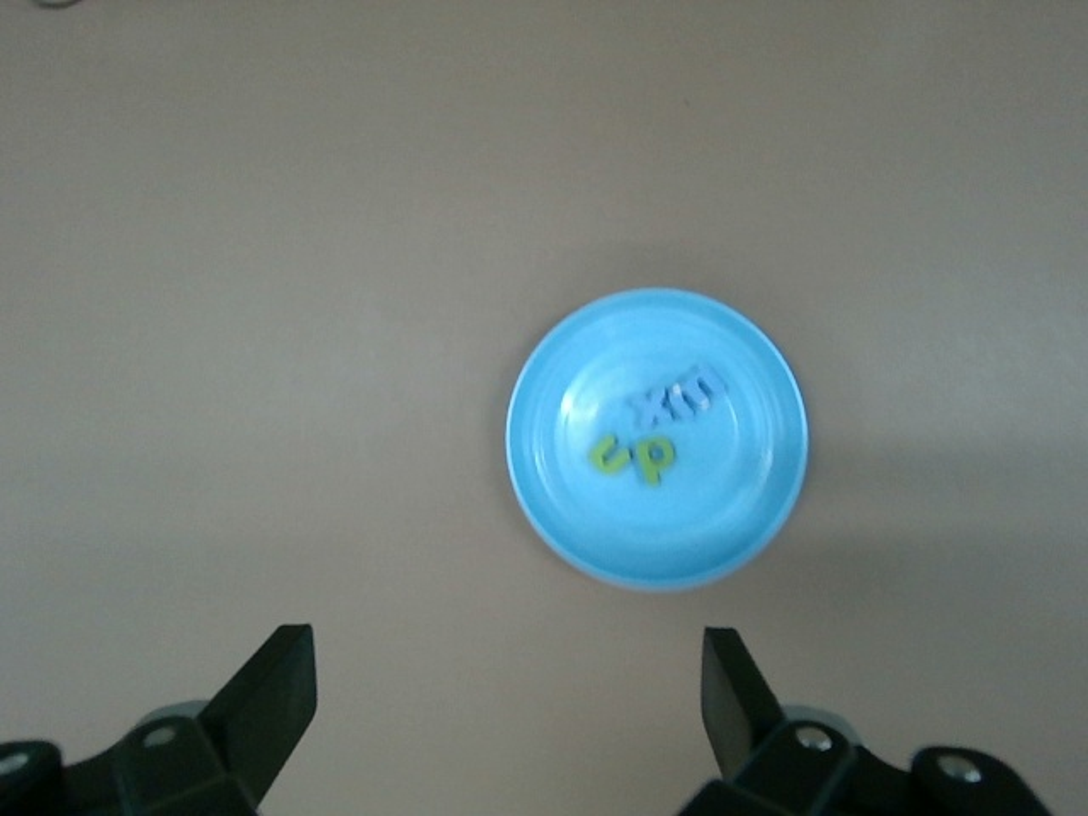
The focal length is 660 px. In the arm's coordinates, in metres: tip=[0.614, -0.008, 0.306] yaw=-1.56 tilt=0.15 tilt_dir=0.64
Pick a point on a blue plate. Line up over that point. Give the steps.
Blue plate: at (658, 429)
Going straight down, the gripper lands at: (573, 518)
Offset right in the image ≈ 0.060 m
Offset up in the image ≈ 0.060 m
Image right, in the arm's axes = (cos(yaw), sin(yaw)) = (cos(-1.56), sin(-1.56)) = (0.011, -1.000)
Image up, in the arm's axes = (-sin(yaw), cos(yaw)) = (1.000, 0.011)
Move = offset right · image right + offset up · image up = 0.060 · (0.011, -1.000) + 0.060 · (1.000, 0.011) = (0.061, -0.059) m
New position = tip + move = (0.614, -0.008) + (0.061, -0.059) = (0.675, -0.067) m
Distance to move = √(0.061² + (-0.059)²) = 0.085 m
Lined up before the move (within 0.02 m)? 0.085 ≥ 0.02, so no
